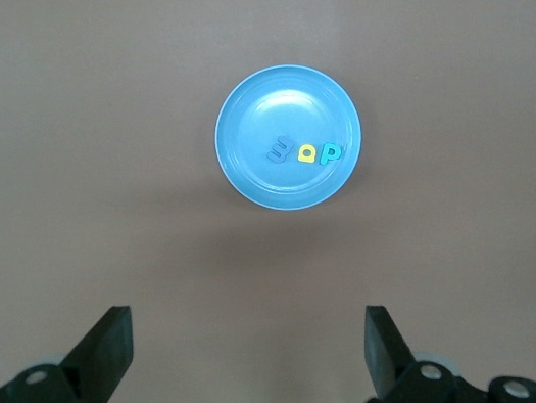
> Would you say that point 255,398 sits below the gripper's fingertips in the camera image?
Yes.
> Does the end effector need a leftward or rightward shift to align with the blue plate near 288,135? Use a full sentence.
To line up with the blue plate near 288,135, the gripper must shift right.
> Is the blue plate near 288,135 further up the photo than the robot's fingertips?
Yes.
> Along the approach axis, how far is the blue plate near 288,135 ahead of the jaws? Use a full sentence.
To be level with the blue plate near 288,135, the gripper must still advance 0.397m.
